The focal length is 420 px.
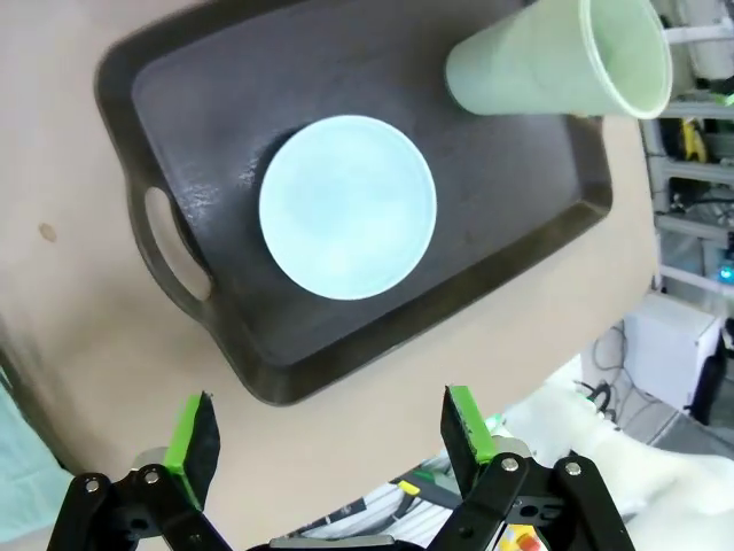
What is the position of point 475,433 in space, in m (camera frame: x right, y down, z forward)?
(0.034, 0.043, 0.113)

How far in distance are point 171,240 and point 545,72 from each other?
26.3 cm

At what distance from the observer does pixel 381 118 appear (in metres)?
0.296

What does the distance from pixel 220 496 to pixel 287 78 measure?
0.358 metres

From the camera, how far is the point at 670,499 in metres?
0.351

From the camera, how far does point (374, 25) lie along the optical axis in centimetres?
27.5

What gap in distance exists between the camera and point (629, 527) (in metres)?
0.364

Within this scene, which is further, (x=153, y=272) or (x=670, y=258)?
(x=670, y=258)

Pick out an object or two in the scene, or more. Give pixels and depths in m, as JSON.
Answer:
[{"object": "bowl", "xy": [346, 207], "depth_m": 0.249}]

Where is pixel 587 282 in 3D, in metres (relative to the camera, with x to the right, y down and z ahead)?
(0.259, -0.002, 0.422)

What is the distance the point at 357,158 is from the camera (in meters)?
0.243

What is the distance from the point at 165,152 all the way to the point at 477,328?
12.02 inches

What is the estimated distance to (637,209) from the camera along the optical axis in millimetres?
427

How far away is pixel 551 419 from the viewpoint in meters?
0.549

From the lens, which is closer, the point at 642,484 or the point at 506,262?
the point at 506,262

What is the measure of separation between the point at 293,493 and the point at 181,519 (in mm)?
321

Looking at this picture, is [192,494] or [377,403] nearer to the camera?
[192,494]

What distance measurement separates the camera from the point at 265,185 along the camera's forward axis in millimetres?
229
